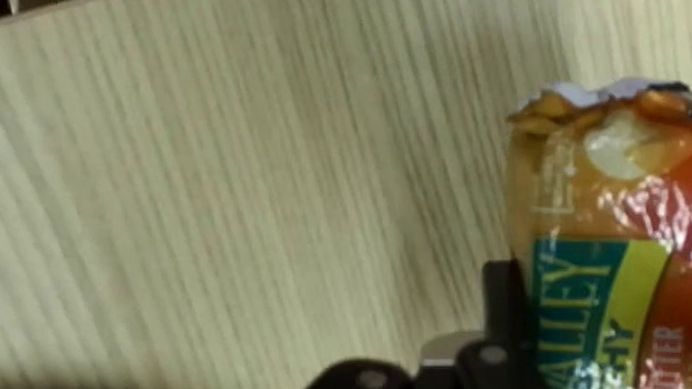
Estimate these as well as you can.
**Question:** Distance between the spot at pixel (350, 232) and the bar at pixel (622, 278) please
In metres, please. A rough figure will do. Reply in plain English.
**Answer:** The spot at pixel (350, 232) and the bar at pixel (622, 278) sit about 0.10 m from each other.

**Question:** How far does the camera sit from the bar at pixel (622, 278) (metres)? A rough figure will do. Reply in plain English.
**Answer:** As far as I can tell, the bar at pixel (622, 278) is 0.14 m from the camera.

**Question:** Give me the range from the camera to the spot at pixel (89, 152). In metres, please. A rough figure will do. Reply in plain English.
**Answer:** In camera coordinates, the spot at pixel (89, 152) has a depth of 0.22 m.

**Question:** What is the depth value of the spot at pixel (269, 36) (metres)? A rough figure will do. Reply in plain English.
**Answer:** The distance from the camera to the spot at pixel (269, 36) is 0.22 m.

